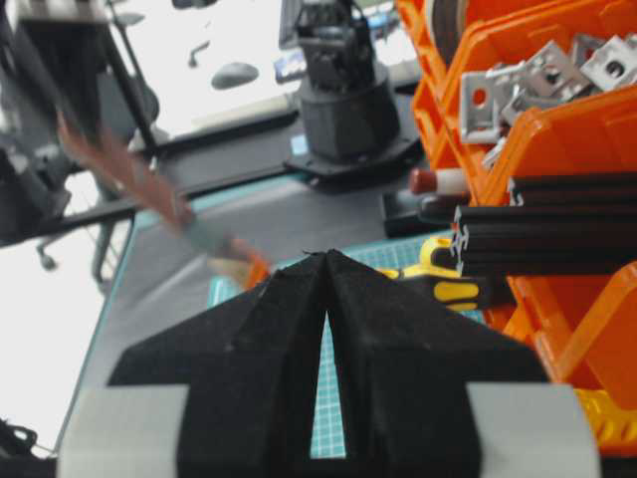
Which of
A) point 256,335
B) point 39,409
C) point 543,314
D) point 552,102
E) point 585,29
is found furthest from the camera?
point 39,409

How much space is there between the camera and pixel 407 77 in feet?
3.517

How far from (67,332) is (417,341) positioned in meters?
0.692

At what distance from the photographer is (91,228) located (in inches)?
34.06

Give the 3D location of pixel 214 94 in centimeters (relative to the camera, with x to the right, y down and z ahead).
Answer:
(-20.0, -30.7, 128.9)

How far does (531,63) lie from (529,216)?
9.4 centimetres

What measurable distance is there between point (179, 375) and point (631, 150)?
241mm

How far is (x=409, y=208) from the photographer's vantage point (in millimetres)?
697

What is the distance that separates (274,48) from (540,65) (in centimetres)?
118.8

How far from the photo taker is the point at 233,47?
1.483m

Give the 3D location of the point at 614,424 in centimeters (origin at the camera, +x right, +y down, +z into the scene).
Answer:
(13.4, 7.9, 28.8)

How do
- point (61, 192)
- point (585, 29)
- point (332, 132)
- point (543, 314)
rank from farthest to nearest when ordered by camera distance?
point (61, 192)
point (332, 132)
point (585, 29)
point (543, 314)

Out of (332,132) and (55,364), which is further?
(332,132)

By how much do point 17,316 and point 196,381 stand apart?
29.82 inches

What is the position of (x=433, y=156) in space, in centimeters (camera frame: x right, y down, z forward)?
(9.2, -7.1, 50.2)

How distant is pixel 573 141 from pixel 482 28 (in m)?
0.116

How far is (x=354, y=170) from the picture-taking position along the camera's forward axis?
0.791 meters

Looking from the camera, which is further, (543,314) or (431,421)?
(543,314)

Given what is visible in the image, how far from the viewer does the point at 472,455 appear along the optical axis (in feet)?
0.208

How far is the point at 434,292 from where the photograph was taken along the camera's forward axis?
35.2 centimetres

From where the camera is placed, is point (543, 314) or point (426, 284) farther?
point (426, 284)

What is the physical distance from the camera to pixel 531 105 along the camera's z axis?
299mm

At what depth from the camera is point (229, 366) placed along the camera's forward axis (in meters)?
0.076
